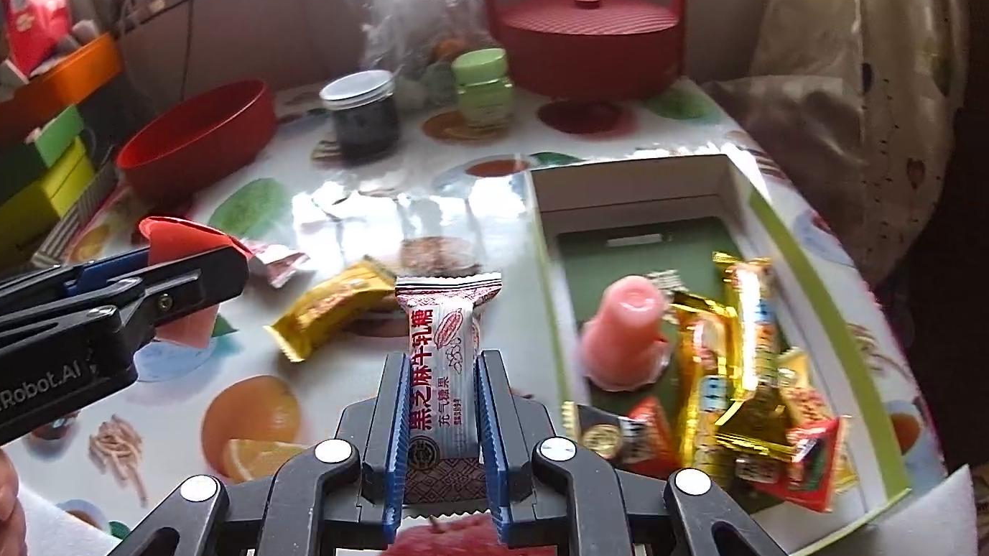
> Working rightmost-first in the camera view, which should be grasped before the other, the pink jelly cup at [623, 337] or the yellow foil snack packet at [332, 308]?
the pink jelly cup
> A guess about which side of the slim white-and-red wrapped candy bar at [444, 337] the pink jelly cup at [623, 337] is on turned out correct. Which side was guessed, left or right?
right
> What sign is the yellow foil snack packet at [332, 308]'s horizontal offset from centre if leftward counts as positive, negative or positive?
positive
